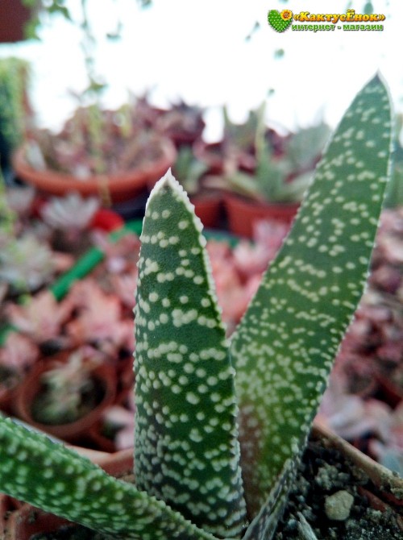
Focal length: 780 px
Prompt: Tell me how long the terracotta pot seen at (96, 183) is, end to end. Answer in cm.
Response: 14.5

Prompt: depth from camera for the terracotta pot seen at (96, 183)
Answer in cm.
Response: 76.8

